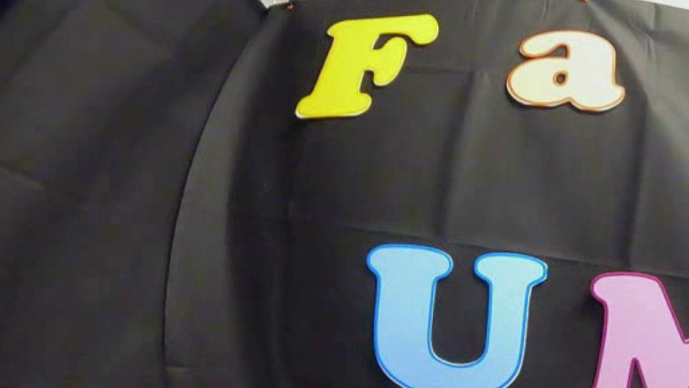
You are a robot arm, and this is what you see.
Which sits closer to the camera, pixel 421,133 or pixel 626,168, in this frame?
pixel 626,168
Say whether pixel 251,338 is located less than 0.56 m from the camera that shot this.
no
Estimate the camera's range to pixel 506,286. In m, please.
0.658 m
Which one's further back, pixel 558,116 or pixel 680,281?
pixel 558,116
Please estimate how far pixel 506,286 lies from pixel 558,116. In m, please.
0.377 m
